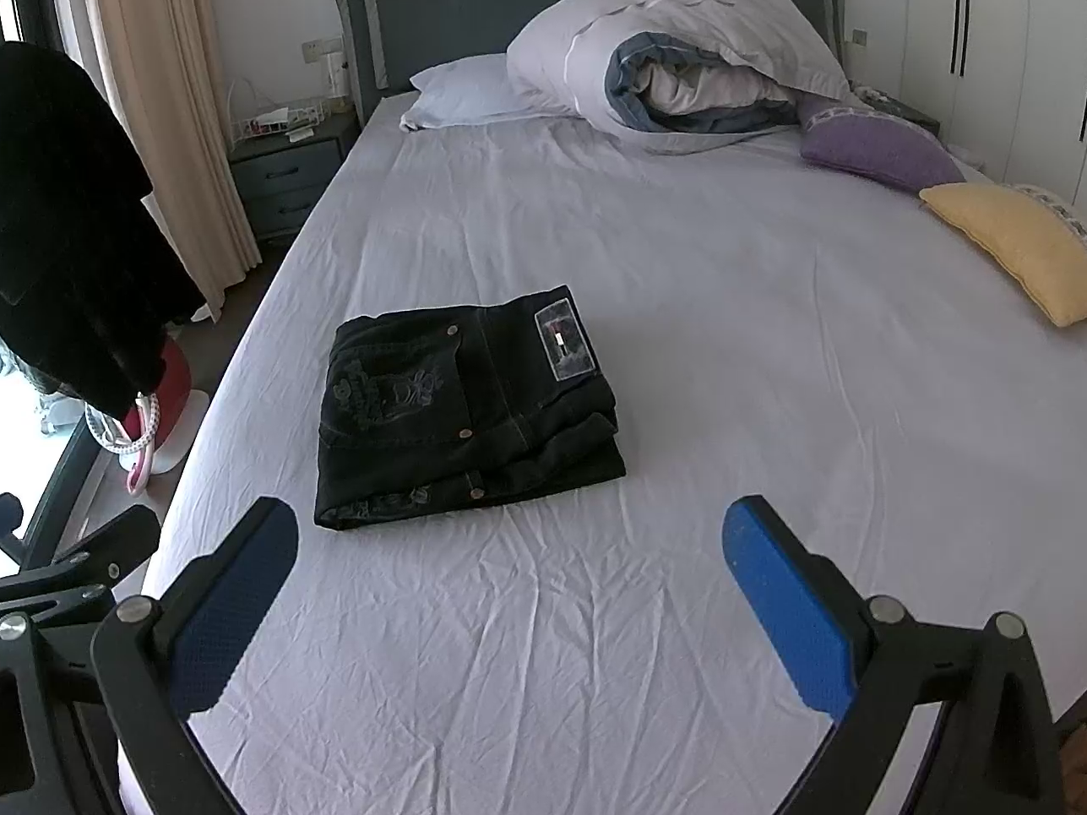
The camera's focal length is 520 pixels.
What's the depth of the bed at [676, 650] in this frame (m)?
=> 0.27m.
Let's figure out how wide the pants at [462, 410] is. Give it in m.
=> 0.24m.
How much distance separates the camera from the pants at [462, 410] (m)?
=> 0.42m.
